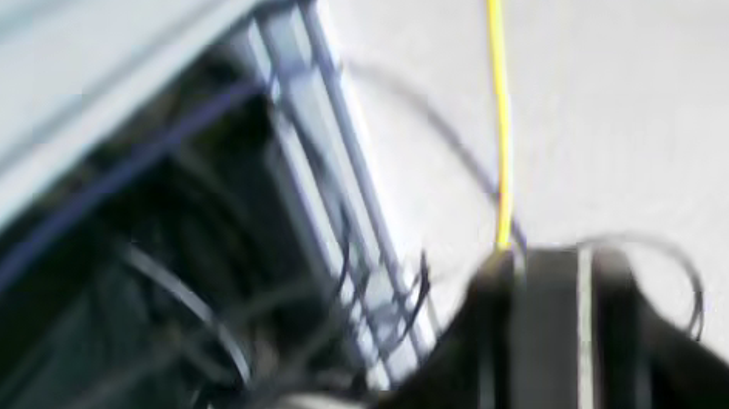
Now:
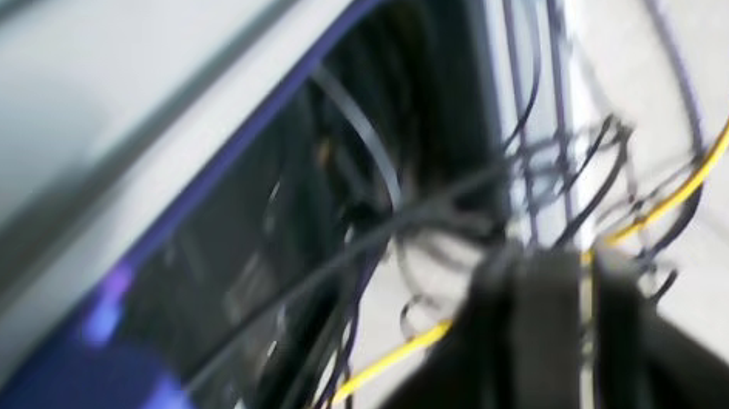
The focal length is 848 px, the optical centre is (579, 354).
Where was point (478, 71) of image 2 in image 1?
[297, 229]
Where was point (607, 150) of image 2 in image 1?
[445, 279]
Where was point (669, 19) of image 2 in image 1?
[471, 149]
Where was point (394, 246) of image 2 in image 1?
out of view
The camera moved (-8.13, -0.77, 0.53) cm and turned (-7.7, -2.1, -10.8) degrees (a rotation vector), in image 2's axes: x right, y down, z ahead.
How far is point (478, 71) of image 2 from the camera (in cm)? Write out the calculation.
Match in image 1: (297, 229)
Lens distortion: small
Corrected for the turn = (297, 229) rotated by (7.7, 2.1, 10.8) degrees = (362, 63)
Shift in x = 362 - 478 = -116 px
Pixels from centre = 362 - 579 = -217 px
Depth = (focal length × move right - pixels from centre × move ahead) / shift = (848 × (-8.13) - (-217) × 0.53) / (-116) = (-6894.24 - (-115.01)) / (-116) = -6779.23 / (-116) = 58.4 cm
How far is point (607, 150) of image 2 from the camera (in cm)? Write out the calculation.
Match in image 1: (445, 279)
Lens distortion: small
Corrected for the turn = (445, 279) rotated by (7.7, 2.1, 10.8) degrees = (501, 142)
Shift in x = 501 - 607 = -106 px
Pixels from centre = 501 - 579 = -78 px
Depth = (focal length × move right - pixels from centre × move ahead) / shift = (848 × (-8.13) - (-78) × 0.53) / (-106) = (-6894.24 - (-41.34)) / (-106) = -6852.9 / (-106) = 64.6 cm
